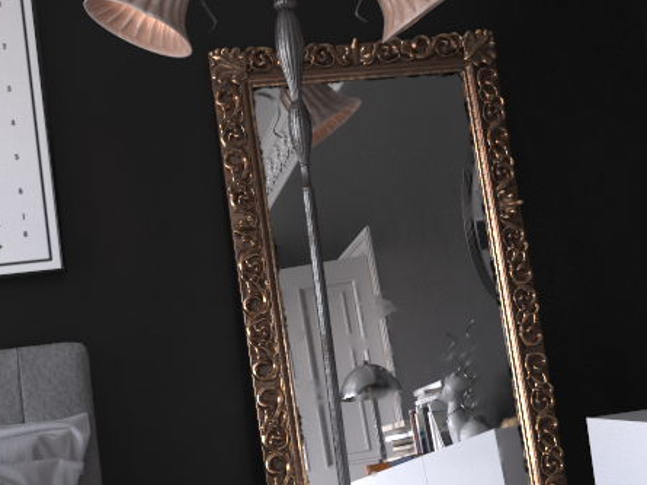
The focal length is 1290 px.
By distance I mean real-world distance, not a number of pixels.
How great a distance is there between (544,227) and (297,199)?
89 centimetres

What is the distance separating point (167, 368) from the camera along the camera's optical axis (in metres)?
4.10

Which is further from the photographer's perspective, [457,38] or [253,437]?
[457,38]

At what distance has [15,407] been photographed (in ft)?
12.5

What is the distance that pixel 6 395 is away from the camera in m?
3.81

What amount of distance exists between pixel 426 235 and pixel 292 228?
0.45 m

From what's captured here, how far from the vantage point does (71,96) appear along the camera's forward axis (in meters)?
4.12

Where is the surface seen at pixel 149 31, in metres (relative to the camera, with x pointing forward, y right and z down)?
(3.63, -0.49, -0.60)

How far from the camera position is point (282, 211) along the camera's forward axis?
13.7ft

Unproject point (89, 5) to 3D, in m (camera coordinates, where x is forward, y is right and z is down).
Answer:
(3.51, -0.64, -0.65)

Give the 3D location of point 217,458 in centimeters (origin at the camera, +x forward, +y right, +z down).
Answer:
(411, -34, 69)

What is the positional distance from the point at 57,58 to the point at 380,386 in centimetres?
148

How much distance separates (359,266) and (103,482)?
1.07 m

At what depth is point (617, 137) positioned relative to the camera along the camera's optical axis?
4555 millimetres

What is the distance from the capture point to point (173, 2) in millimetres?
3461

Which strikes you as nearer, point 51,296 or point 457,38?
point 51,296

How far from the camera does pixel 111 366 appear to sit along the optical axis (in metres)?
4.06

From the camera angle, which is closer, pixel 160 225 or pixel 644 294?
pixel 160 225

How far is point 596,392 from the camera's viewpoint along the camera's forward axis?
4.44 m

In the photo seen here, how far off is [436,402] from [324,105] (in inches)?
41.1

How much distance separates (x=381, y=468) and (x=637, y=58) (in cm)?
173
